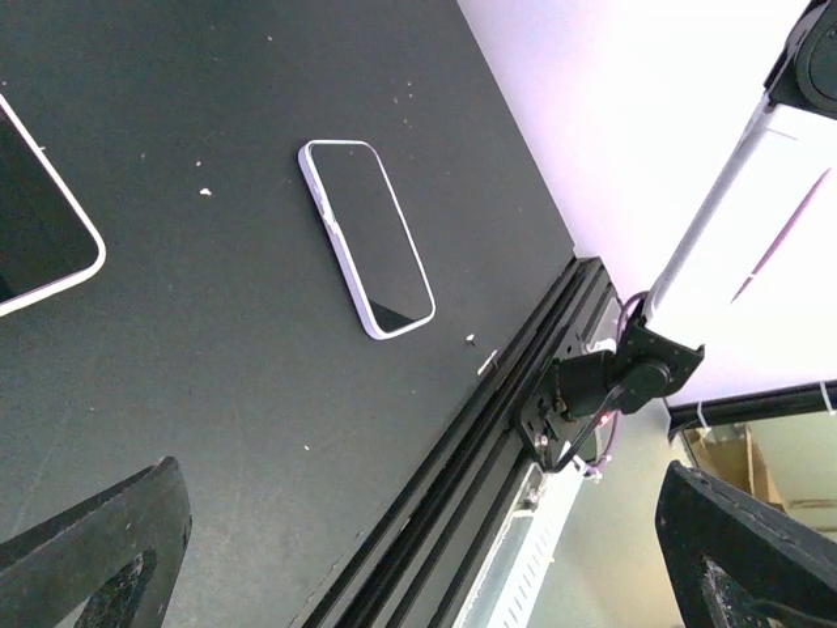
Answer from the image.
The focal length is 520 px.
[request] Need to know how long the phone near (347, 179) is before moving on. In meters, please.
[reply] 0.152 m
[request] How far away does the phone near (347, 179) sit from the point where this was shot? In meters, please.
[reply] 0.379 m
